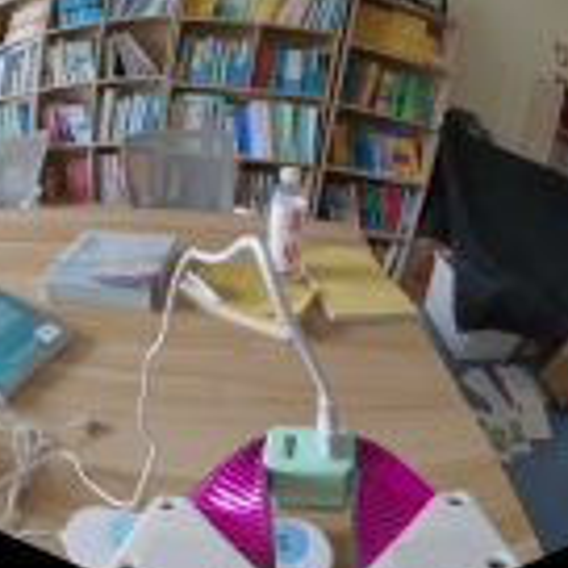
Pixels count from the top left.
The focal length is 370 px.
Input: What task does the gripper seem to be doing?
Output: Handling a charger with its cable
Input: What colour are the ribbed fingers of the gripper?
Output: Magenta
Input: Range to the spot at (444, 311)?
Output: 1890 mm or so.
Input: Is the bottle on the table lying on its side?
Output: No, the bottle is standing upright.
